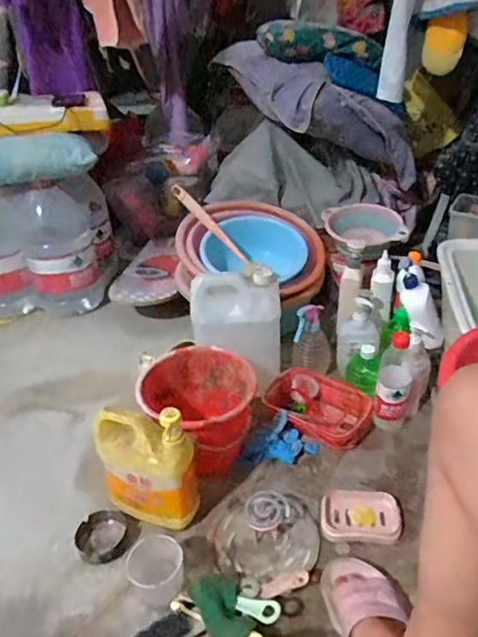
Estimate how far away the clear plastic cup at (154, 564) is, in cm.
75.7
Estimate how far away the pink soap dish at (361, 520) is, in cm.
86.3
